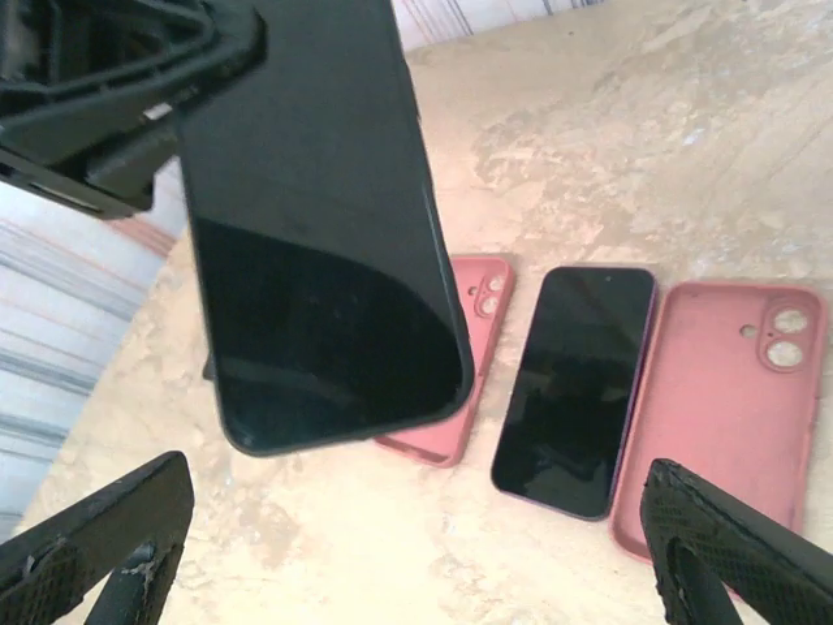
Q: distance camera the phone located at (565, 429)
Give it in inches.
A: 11 in
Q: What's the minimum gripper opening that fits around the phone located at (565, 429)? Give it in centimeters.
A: 7 cm
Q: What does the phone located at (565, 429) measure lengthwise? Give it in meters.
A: 0.15 m
